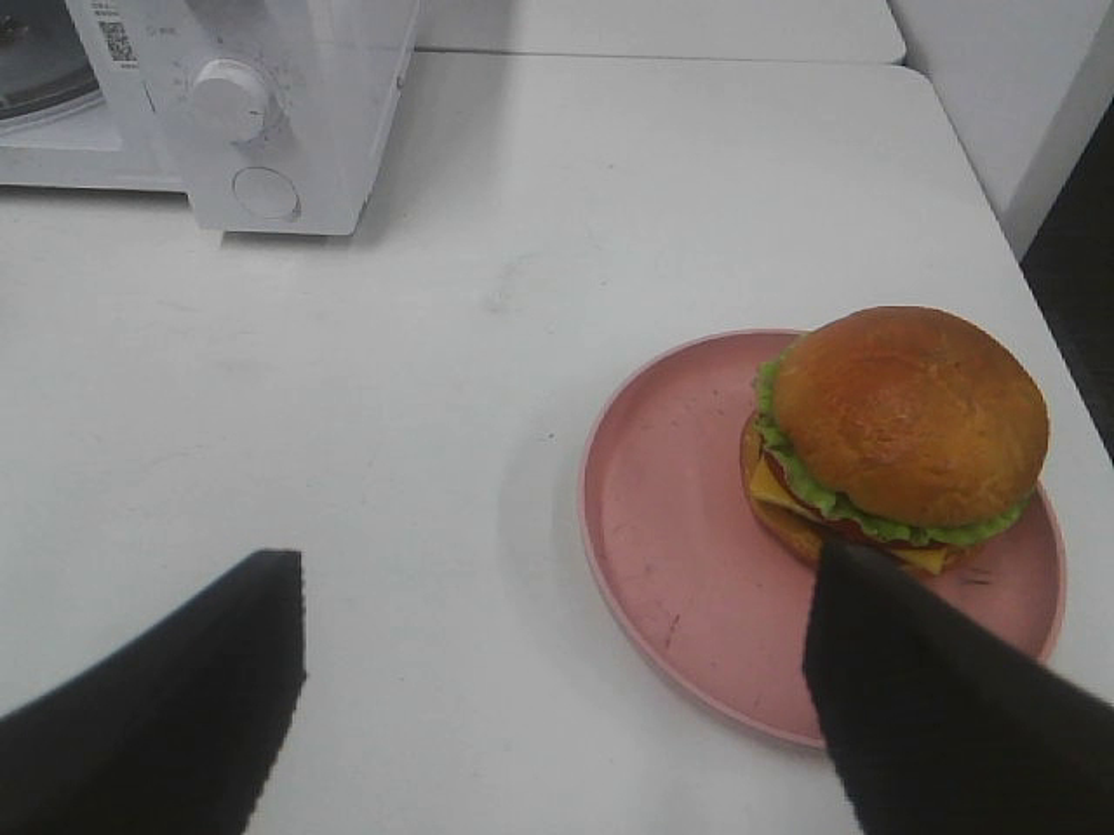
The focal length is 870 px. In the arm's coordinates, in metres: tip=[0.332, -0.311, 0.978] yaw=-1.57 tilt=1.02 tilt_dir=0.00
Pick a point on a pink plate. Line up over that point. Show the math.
Pink plate: at (679, 541)
Going straight down, the gripper lands: below the image
Gap right in the image ~ 0.062 m
Gap up in the image ~ 0.133 m
Image right, in the arm's axes = (cos(yaw), sin(yaw)) = (cos(-1.57), sin(-1.57)) = (0.001, -1.000)
Image up, in the arm's axes = (-sin(yaw), cos(yaw)) = (1.000, 0.001)
Move = gap right * image right + gap up * image up = 0.062 * (0.001, -1.000) + 0.133 * (1.000, 0.001) = (0.133, -0.062) m
New position = tip + move = (0.332, -0.311) + (0.133, -0.062) = (0.465, -0.373) m
Distance to move = sqrt(0.133**2 + (-0.062)**2) = 0.147 m
Lined up before moving (within 0.02 m)? 0.147 >= 0.02, so no
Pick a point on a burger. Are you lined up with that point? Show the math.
Burger: at (897, 437)
Going straight down, the gripper lands: below the image
Gap right in the image ~ 0.129 m
Gap up in the image ~ 0.130 m
Image right, in the arm's axes = (cos(yaw), sin(yaw)) = (cos(-1.57), sin(-1.57)) = (0.001, -1.000)
Image up, in the arm's axes = (-sin(yaw), cos(yaw)) = (1.000, 0.001)
Move = gap right * image right + gap up * image up = 0.129 * (0.001, -1.000) + 0.130 * (1.000, 0.001) = (0.130, -0.129) m
New position = tip + move = (0.332, -0.311) + (0.130, -0.129) = (0.462, -0.440) m
Distance to move = sqrt(0.130**2 + (-0.129)**2) = 0.183 m
Lined up (within 0.02 m)? 0.183 >= 0.02, so no
